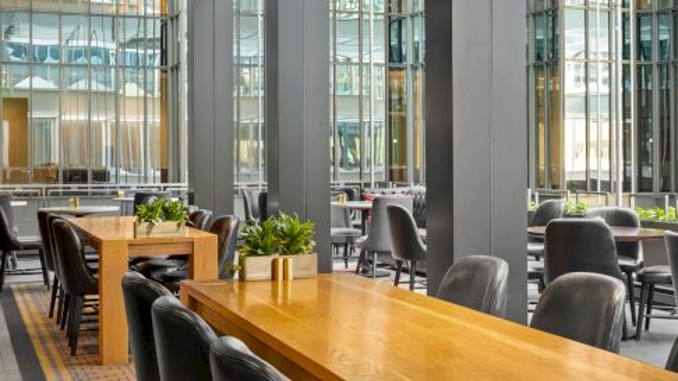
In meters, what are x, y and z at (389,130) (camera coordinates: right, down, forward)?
(1.10, -1.30, 21.43)

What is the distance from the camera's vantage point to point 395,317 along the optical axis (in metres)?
3.31

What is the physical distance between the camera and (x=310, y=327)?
3107 millimetres

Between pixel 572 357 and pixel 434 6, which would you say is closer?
pixel 572 357

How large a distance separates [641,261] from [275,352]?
5798mm

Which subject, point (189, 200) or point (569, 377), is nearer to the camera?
point (569, 377)

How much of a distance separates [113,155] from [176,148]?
1333 mm

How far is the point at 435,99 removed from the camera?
5.23 meters

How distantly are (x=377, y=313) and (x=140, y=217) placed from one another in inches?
165

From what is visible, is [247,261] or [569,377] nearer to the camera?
[569,377]

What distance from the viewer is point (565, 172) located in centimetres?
1867

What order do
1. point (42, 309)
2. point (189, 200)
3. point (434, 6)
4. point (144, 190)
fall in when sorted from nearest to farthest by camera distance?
point (434, 6), point (42, 309), point (189, 200), point (144, 190)

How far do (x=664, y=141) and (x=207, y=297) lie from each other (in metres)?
17.3

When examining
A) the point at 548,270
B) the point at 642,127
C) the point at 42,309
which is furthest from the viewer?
the point at 642,127

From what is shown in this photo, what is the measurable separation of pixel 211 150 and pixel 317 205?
3.19 m

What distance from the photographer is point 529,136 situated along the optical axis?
18646mm

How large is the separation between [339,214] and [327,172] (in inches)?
202

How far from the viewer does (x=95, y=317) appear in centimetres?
850

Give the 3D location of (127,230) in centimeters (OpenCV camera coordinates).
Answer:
(-158, 30, 757)

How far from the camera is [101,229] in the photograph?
7768mm

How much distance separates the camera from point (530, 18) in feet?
62.5

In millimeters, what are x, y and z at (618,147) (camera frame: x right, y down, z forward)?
(3527, -543, 12290)

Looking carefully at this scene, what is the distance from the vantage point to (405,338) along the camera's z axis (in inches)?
115
